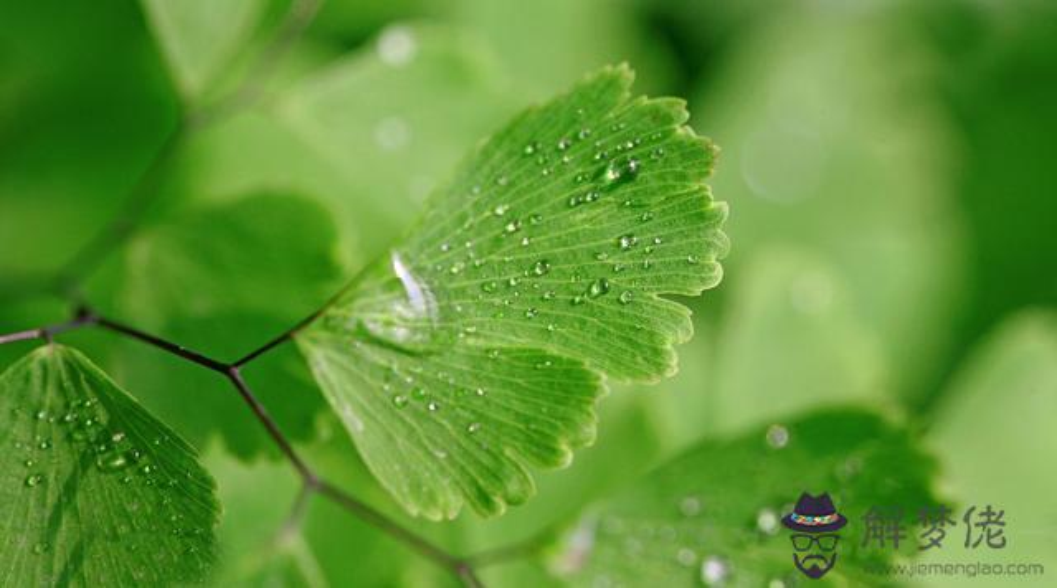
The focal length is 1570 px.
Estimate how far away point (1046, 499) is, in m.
0.095
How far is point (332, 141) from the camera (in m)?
0.091
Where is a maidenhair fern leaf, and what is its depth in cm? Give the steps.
Position in the image: (526, 299)
Opposite edges: (374, 471), (684, 111)
Span in pixels = sqrt((684 - 374)^2 + (471 - 111)^2) = 475 px
Actual span: about 2.0 cm
Depth = focal length * actual span / span in pixels = 1570 * 2.0 / 475 = 6.6 cm
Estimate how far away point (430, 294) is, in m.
0.068
